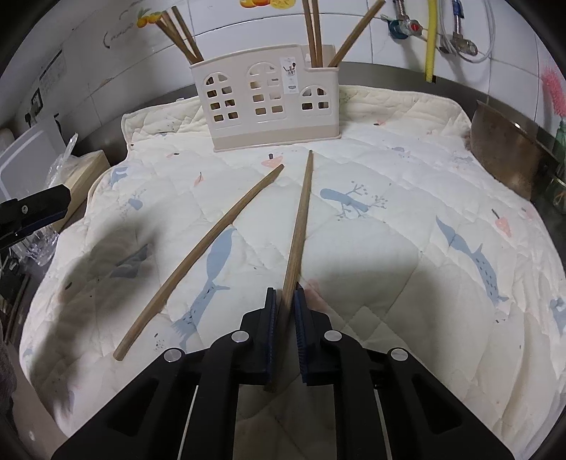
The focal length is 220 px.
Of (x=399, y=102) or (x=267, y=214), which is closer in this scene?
(x=267, y=214)

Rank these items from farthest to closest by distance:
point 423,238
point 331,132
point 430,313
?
point 331,132 → point 423,238 → point 430,313

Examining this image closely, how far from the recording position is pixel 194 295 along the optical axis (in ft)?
0.451

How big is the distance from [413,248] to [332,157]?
0.152 meters

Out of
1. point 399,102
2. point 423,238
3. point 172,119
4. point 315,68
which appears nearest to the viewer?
point 423,238

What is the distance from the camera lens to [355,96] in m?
0.314

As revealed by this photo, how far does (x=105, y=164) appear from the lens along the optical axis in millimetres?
382

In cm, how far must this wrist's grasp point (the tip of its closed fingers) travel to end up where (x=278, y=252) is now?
3.8

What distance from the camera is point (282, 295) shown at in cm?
12.7

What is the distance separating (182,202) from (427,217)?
245 millimetres

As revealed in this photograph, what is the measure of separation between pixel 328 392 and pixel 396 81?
468 mm

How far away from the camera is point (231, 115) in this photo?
0.259 metres

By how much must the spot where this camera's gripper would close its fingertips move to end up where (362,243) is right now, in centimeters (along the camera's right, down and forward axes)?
(5.6, -3.5, 2.1)

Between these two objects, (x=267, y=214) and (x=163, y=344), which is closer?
(x=163, y=344)

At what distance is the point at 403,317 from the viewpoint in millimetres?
107

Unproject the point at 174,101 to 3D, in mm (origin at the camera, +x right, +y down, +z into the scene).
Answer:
(-215, -280, 332)

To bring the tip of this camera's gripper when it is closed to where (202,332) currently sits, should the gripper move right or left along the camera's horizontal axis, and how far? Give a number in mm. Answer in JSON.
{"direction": "left", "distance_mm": 49}

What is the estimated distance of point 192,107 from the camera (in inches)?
12.99

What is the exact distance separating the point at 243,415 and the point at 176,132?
0.464 m

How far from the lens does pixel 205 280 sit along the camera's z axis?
14.5cm

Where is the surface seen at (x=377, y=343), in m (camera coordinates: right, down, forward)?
(0.051, 0.055, 0.101)

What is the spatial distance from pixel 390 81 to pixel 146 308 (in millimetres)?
488

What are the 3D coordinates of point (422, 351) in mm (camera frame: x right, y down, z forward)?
(78, 61, 91)

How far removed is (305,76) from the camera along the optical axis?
214 millimetres

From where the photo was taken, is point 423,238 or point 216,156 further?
point 216,156

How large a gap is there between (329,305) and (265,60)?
0.271 m

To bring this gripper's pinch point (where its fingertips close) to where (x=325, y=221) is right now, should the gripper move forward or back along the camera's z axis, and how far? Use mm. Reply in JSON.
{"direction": "forward", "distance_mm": 40}
